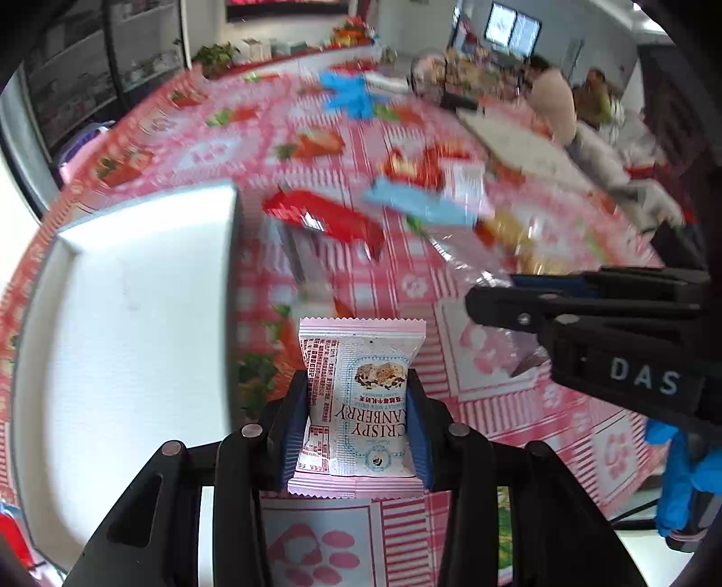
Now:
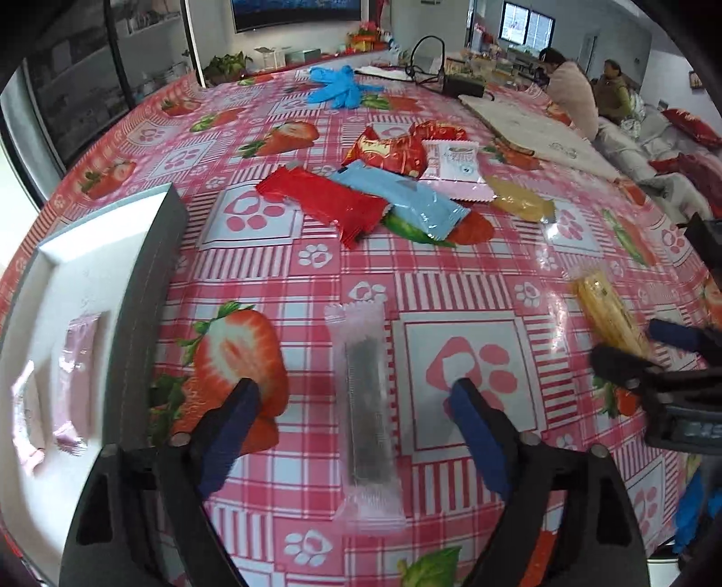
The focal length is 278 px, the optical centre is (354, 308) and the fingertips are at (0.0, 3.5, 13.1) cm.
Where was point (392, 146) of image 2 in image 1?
[418, 167]
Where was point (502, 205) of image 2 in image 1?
[500, 221]
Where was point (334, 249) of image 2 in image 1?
[383, 249]
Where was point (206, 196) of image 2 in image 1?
[253, 193]
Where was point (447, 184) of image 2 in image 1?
[461, 202]
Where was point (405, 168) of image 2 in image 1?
[428, 186]
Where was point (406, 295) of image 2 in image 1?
[441, 287]
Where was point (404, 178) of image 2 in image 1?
[428, 195]
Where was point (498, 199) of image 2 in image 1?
[498, 216]
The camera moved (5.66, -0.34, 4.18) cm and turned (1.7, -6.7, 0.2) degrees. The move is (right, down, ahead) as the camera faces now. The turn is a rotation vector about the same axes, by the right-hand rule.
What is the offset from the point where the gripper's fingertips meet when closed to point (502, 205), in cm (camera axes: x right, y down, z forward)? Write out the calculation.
In image 1: (500, 221)
Lens distortion: too large to triangulate
Depth by eye: about 17.2 cm
Right of the camera: about 10.8 cm
Down from the camera: about -7.5 cm
From the fingertips = (right, down, depth) - fingertips = (10.8, -7.5, 17.2) - (0.0, 3.5, 13.1) = (10.8, -11.0, 4.1) cm
Between the fingers? no
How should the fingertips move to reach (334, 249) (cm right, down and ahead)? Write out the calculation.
In image 1: (383, 249)
Lens distortion: small
Without the rotation = (383, 249) rotated by (-1.7, 6.7, -0.2) degrees = (416, 256)
Parallax in x = 416 - 334 = 82 px
Pixels from centre = 416 - 354 = 62 px
Depth = (focal length * move right - pixels from centre * move ahead) / parallax = (278 * 5.66 - 62 * 4.18) / 82 = (1573.48 - 259.16) / 82 = 1314.32 / 82 = 16.0 cm
Right of the camera = (x - centre x) * depth / focal length = (334 - 354) * 16.0 / 278 = -1.2 cm
Down from the camera = (y - centre y) * depth / focal length = (249 - 308) * 16.0 / 278 = -3.4 cm
From the fingertips = (right, down, depth) - fingertips = (-1.2, -3.4, 16.0) - (0.0, 3.5, 13.1) = (-1.2, -6.9, 2.9) cm
Between the fingers? no
